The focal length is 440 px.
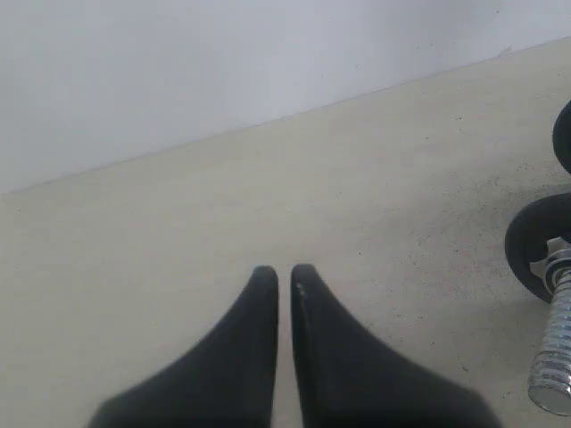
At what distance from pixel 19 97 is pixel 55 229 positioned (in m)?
0.186

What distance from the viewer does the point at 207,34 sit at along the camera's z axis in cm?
53.2

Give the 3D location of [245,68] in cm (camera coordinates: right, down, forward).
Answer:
(-4.8, -16.0, 55.9)

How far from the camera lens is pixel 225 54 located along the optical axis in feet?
1.797

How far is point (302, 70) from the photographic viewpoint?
0.568 meters

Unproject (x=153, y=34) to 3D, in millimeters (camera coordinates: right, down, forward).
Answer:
(-155, -191, 528)

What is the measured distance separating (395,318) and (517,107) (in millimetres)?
310

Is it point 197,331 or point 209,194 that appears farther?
point 209,194

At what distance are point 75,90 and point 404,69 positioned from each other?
16.62 inches

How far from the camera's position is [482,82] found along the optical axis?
54.1 centimetres

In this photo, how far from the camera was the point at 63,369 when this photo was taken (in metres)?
0.320

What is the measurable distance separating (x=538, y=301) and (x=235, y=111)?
0.424m

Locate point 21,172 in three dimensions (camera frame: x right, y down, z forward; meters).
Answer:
(-0.356, -0.029, 0.602)

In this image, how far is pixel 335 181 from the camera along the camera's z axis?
437 mm

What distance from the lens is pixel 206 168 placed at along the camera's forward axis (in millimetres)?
527

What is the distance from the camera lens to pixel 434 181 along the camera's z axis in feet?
1.307

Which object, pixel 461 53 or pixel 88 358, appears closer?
pixel 88 358

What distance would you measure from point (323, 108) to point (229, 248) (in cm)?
27.7

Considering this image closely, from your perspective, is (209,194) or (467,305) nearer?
(467,305)

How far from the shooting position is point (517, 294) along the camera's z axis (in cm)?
28.0

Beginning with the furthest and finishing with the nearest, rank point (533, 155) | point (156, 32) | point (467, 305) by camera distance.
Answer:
point (156, 32), point (533, 155), point (467, 305)

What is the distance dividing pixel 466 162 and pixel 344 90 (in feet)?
0.744

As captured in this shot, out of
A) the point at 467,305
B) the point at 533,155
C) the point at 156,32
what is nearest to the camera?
the point at 467,305
